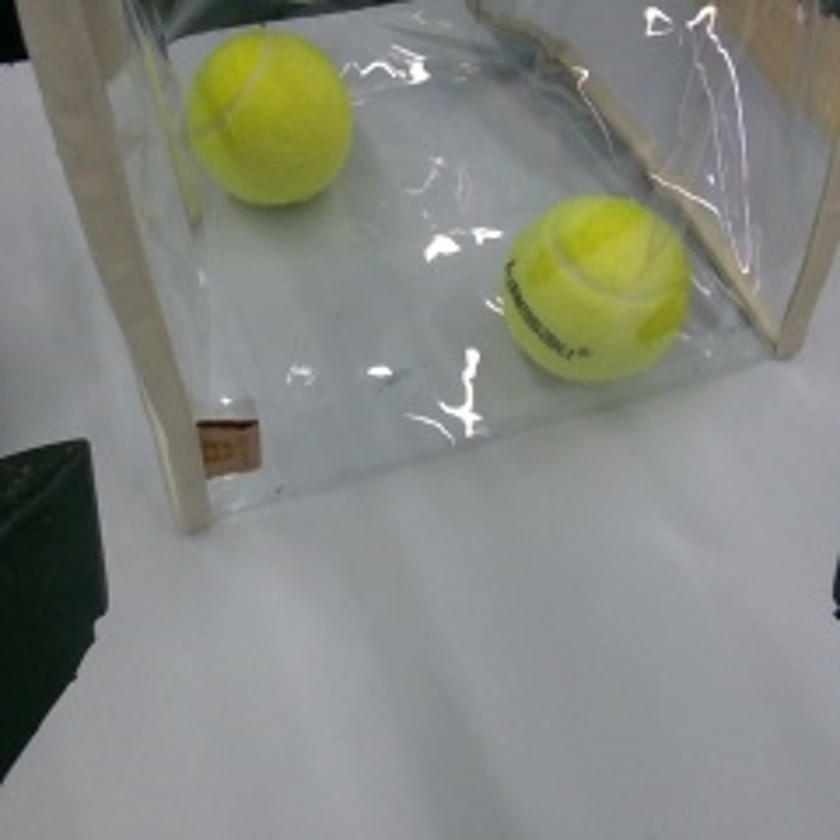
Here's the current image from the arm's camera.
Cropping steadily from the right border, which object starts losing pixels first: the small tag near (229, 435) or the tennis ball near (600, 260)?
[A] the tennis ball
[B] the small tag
A
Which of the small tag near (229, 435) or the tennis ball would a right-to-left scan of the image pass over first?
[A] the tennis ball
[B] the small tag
A
